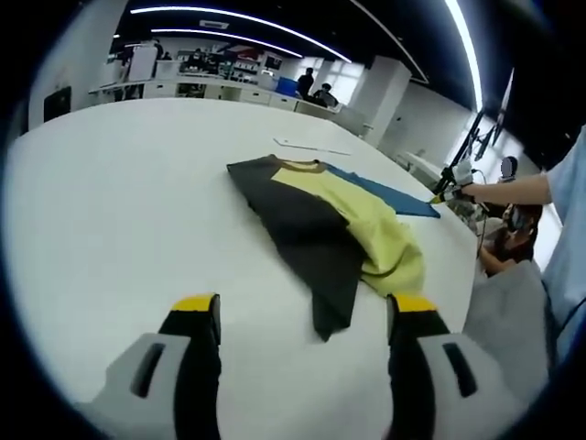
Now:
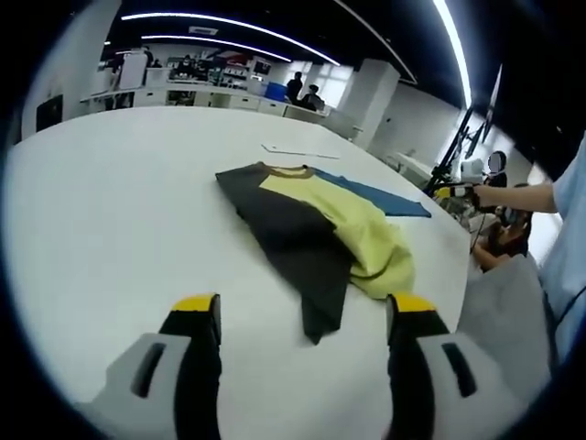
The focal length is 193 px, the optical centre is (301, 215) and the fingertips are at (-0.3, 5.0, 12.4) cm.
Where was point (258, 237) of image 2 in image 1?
[270, 230]
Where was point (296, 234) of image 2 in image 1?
[309, 228]
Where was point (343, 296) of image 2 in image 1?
[354, 293]
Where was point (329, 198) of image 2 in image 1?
[341, 194]
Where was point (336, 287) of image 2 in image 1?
[348, 284]
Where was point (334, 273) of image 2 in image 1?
[346, 270]
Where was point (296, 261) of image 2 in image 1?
[308, 256]
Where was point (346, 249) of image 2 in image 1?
[358, 246]
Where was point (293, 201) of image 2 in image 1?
[306, 194]
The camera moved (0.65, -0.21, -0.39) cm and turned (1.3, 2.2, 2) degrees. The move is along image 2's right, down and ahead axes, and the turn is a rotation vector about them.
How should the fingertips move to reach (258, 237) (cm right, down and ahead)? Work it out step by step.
Match in image 1: (270, 230)
Lens distortion: small
Corrected for the turn = (270, 230) rotated by (-1.3, -2.2, -2) degrees = (263, 236)
Parallax in x = 263 - 258 = 5 px, too small to triangulate
Estimated depth ~ 21.2 cm
Right of the camera ~ -4.8 cm
Down from the camera ~ 2.6 cm
Offset = (right, down, depth) - fingertips = (-4.8, 2.6, 21.2) - (-0.3, 5.0, 12.4) = (-4.5, -2.4, 8.8) cm
Is that point where the fingertips would close? no
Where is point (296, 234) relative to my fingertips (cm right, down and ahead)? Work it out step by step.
Match in image 1: (309, 228)
Lens distortion: small
Corrected for the turn = (309, 228) rotated by (-1.3, -2.2, -2) degrees = (302, 232)
Parallax in x = 302 - 296 = 6 px, too small to triangulate
Estimated depth ~ 22.3 cm
Right of the camera = (x - centre x) * depth / focal length = (296 - 301) * 22.3 / 193 = -0.6 cm
Down from the camera = (y - centre y) * depth / focal length = (234 - 215) * 22.3 / 193 = 2.2 cm
Offset = (right, down, depth) - fingertips = (-0.6, 2.2, 22.3) - (-0.3, 5.0, 12.4) = (-0.3, -2.8, 9.9) cm
Is that point where the fingertips would close? no
